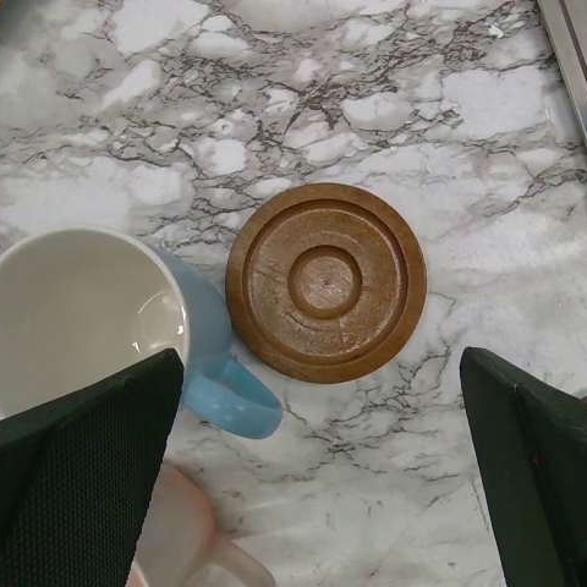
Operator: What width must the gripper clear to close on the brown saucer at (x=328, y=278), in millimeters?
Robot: 108
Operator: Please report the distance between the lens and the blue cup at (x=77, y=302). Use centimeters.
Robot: 21.6
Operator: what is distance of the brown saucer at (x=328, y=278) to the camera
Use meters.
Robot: 0.265
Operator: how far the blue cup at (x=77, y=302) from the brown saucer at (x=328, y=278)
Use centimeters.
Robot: 12.3
